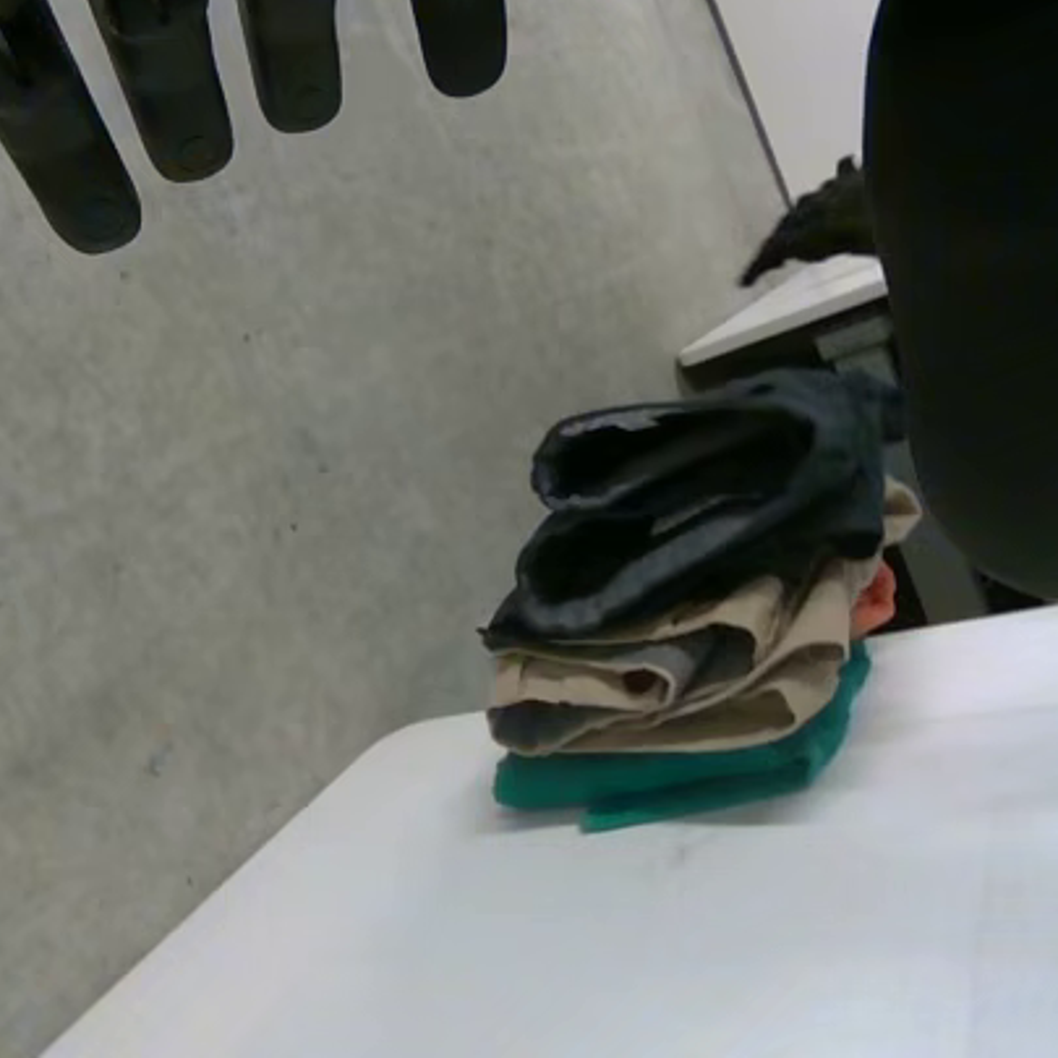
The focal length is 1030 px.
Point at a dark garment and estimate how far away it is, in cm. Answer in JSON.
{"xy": [756, 481], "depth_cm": 56.8}
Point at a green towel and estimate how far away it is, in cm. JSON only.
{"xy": [628, 790], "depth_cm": 60.0}
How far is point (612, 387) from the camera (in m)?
1.537
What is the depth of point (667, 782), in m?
0.585
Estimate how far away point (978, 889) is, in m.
0.428
